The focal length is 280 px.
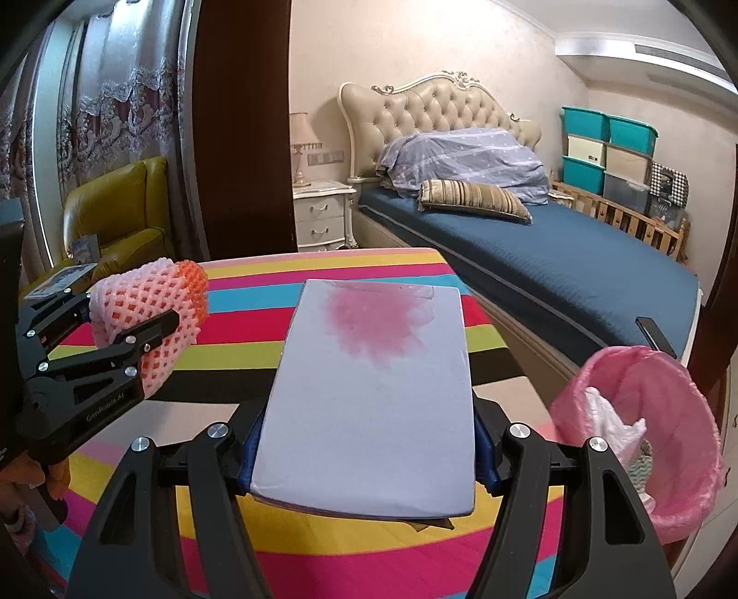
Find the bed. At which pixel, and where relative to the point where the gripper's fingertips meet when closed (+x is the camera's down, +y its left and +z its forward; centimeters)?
(577, 272), offset (-14.0, -66.3, 61.4)

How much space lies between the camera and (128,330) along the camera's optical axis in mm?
122

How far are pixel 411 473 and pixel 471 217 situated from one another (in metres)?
1.28

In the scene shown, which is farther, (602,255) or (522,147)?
(522,147)

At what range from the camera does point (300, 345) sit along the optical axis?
0.09 meters

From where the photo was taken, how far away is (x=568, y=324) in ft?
2.08

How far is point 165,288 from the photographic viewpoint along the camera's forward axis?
0.16 metres

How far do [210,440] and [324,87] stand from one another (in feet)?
6.86

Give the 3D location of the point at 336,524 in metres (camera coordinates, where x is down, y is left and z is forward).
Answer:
(0.139, 0.022, 0.138)

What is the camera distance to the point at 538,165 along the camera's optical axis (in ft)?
5.30

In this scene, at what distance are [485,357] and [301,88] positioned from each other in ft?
6.49

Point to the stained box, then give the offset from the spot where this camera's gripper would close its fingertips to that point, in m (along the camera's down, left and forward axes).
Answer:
(374,396), offset (-0.009, 0.000, -0.046)

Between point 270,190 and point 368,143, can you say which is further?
point 368,143

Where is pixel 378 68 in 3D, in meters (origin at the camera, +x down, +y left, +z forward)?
(-1.701, -0.047, 1.529)

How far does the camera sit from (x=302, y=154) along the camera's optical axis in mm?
1636

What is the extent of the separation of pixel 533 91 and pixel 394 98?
5.870 ft

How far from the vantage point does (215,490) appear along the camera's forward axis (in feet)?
0.15

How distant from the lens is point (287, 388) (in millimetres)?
85

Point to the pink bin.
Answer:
[646,442]

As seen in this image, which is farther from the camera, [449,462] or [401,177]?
[401,177]
